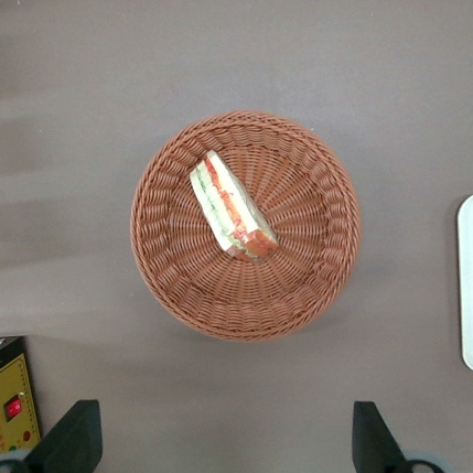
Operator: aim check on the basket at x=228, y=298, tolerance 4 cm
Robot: No.
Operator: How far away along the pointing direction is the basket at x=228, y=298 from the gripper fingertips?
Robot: 44 cm.
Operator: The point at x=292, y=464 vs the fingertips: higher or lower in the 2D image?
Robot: Lower.
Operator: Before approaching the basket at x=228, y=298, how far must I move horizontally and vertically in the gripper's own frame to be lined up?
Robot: Left by 3 cm, down by 6 cm.
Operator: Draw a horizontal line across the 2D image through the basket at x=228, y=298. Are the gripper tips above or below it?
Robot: Below.
